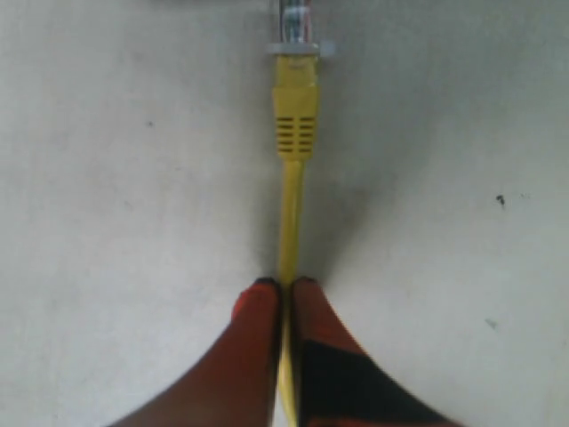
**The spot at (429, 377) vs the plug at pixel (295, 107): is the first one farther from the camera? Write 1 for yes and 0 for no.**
1

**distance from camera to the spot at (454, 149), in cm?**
Maybe 12.6cm.

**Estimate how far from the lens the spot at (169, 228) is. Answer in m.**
I'd estimate 0.128m.

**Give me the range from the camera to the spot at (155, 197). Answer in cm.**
12.6cm.

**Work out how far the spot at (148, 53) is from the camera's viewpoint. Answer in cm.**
Its depth is about 11.9cm.

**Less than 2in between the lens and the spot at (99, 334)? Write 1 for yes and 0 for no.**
0

